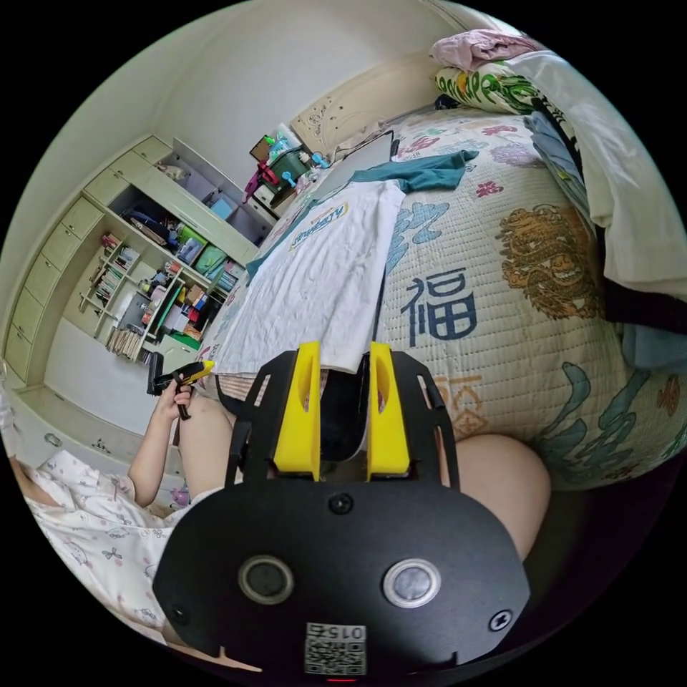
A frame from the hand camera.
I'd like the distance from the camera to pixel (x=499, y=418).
20.3cm

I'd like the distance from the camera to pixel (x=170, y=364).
265.8cm

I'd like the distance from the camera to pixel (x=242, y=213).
357.5cm

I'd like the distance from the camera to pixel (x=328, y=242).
61.2cm

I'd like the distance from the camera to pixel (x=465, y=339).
25.4cm

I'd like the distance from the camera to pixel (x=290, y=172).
235.1cm

